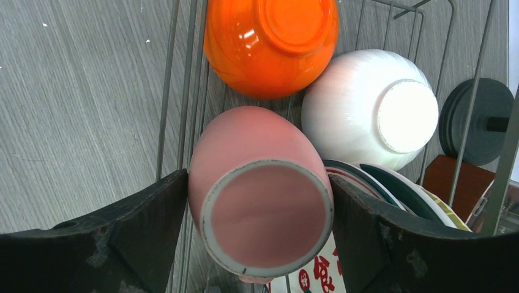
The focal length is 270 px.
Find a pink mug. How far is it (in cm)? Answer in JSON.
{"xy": [260, 189], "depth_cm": 10.9}
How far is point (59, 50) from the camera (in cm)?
20.5
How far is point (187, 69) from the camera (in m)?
0.233
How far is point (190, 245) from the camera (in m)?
0.256
